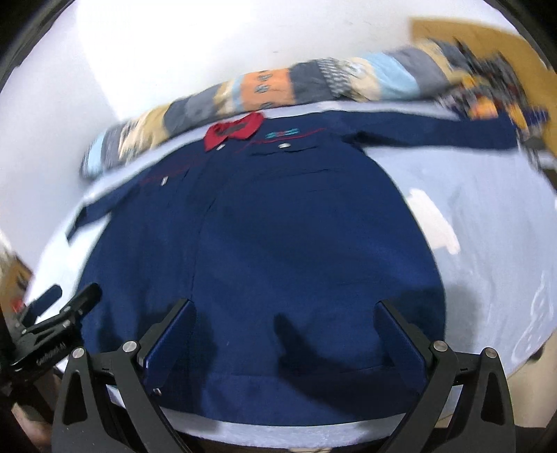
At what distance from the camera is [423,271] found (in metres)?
0.168

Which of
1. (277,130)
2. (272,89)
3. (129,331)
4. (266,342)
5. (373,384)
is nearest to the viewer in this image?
(373,384)

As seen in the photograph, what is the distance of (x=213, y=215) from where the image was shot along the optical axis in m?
0.282

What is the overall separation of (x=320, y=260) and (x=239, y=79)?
71.2 cm

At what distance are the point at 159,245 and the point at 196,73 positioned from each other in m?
1.083

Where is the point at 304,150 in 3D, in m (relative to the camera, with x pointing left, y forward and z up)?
(-0.038, 0.359, 0.161)

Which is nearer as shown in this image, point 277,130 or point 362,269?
point 362,269

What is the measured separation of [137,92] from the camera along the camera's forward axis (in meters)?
0.813

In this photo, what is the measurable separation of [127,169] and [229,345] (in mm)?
827

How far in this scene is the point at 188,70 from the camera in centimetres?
79.6

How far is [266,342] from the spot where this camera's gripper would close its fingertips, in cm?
6.2

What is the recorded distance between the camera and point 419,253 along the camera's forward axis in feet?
0.597

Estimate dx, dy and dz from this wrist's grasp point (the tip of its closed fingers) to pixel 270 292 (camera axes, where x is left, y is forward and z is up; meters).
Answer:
(0.013, 0.064, -0.011)

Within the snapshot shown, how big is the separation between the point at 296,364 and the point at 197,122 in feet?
2.478

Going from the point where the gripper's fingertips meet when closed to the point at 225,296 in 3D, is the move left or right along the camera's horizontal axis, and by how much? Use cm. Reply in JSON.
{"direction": "left", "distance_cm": 5.8}

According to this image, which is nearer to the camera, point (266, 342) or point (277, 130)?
point (266, 342)

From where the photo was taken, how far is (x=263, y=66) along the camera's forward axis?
838 mm

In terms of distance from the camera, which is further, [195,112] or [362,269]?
[195,112]

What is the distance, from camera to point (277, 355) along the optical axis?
0.155m

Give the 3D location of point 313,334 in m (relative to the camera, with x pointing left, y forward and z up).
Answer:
(-0.025, 0.160, -0.075)

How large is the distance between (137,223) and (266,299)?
300 millimetres

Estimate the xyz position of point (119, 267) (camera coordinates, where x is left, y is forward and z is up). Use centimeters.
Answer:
(25.2, 25.9, -4.2)

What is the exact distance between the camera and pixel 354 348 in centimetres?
14.3

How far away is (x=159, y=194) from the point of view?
0.375 m

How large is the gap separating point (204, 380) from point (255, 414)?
5.3 centimetres

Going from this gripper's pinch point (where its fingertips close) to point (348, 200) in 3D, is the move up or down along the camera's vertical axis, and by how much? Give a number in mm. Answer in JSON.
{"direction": "up", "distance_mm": 85}

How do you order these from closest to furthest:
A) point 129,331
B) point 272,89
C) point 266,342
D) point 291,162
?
1. point 266,342
2. point 129,331
3. point 291,162
4. point 272,89
